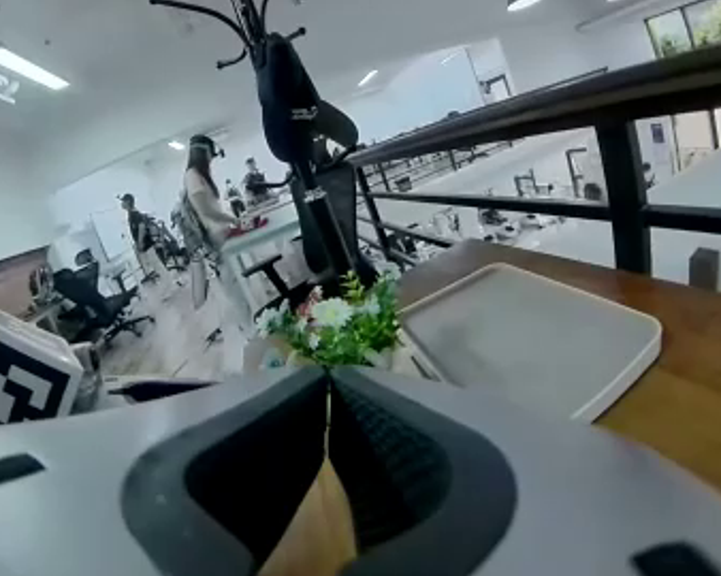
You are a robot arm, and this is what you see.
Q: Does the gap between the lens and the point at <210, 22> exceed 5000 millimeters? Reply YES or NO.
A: NO
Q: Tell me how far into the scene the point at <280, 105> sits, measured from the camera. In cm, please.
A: 53.3
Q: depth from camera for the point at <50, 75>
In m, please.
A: 1.822
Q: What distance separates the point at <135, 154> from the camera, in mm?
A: 3644
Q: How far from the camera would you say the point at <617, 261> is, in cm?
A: 52.0
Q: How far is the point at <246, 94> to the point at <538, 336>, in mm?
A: 4517
